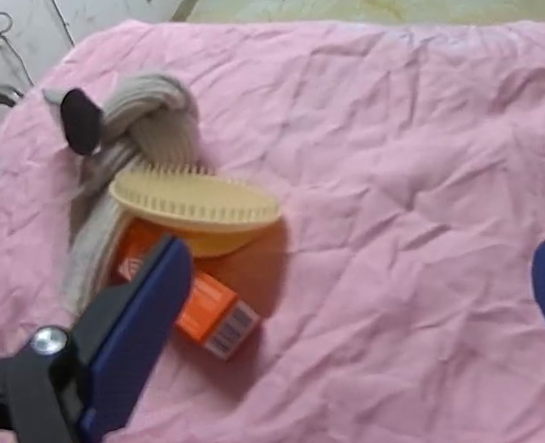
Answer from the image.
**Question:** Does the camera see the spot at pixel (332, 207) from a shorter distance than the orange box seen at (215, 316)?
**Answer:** nope

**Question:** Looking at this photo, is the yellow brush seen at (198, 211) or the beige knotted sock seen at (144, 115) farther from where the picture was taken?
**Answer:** the beige knotted sock

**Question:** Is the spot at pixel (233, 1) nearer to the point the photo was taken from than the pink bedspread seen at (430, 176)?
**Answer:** nope

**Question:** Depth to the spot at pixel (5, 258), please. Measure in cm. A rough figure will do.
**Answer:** 27 centimetres

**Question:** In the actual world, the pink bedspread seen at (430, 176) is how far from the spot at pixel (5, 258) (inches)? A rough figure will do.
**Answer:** 10 inches

